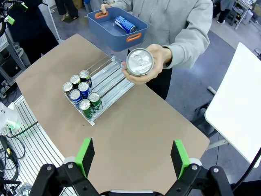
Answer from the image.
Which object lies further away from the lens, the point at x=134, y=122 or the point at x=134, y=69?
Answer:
the point at x=134, y=122
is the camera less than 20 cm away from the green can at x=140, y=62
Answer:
nope
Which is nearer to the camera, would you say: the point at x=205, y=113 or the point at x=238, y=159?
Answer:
the point at x=205, y=113
